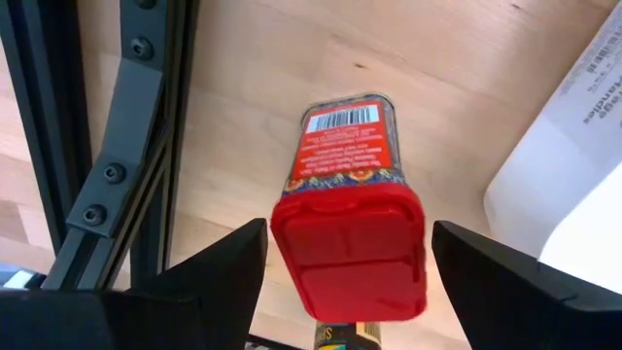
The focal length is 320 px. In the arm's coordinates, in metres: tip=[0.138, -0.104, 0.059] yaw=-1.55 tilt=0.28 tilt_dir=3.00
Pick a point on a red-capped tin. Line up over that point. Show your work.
Red-capped tin: pixel (349, 208)
Going straight down, the gripper lands at: (343, 233)
Error right in the image: about 0.000 m
Error up in the image: about 0.023 m
Image right, in the arm's axes = (cos(yaw), sin(yaw)) = (cos(-1.55), sin(-1.55)) = (0.021, -1.000)
Image up, in the arm's axes = (-sin(yaw), cos(yaw)) = (1.000, 0.021)
Move = error right * image right + error up * image up = 0.000 * (0.021, -1.000) + 0.023 * (1.000, 0.021) = (0.023, 0.000) m
New position = tip + move = (0.138, -0.104) + (0.023, 0.000) = (0.161, -0.104) m
Length of the move = sqrt(0.023^2 + 0.000^2) = 0.023 m
Already lined up (within 0.02 m)? 0.023 >= 0.02, so no
